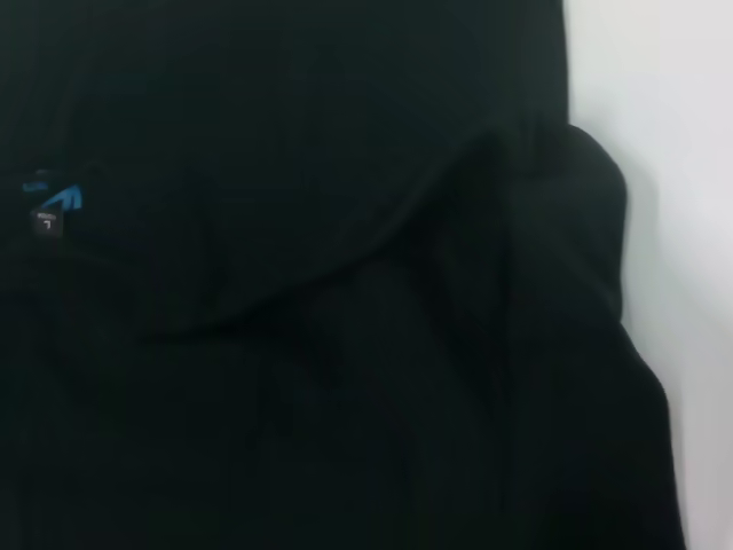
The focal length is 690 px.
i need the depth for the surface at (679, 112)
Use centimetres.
25.6 centimetres
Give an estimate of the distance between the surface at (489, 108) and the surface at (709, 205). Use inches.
3.8 inches
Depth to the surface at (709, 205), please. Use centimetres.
23.8 centimetres
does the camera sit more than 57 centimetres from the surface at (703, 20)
no
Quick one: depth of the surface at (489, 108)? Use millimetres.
293 millimetres
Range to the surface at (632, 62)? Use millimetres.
272 millimetres
